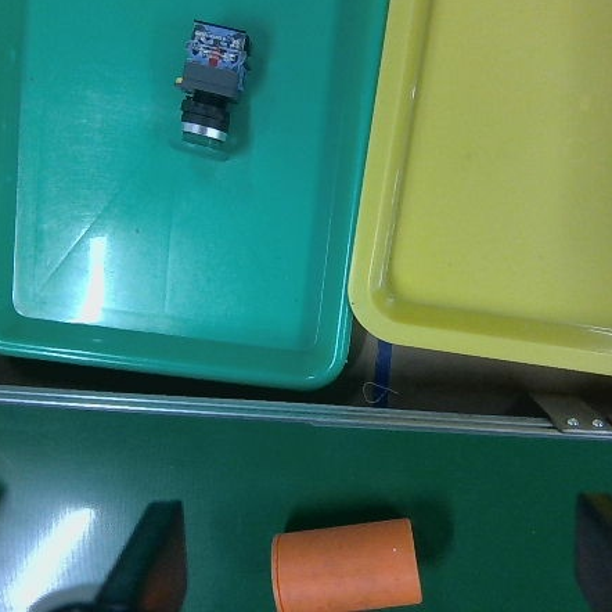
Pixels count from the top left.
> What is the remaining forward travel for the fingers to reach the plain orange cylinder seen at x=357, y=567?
About 18.7 centimetres.
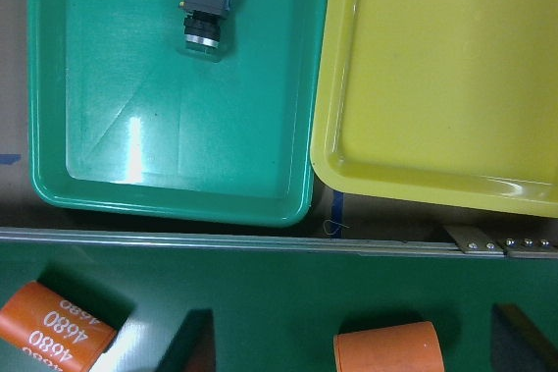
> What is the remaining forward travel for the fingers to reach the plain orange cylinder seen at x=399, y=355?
About 18.5 centimetres.
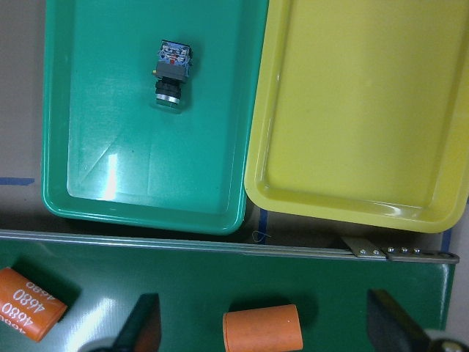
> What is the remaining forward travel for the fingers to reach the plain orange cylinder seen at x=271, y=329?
About 18.9 centimetres.
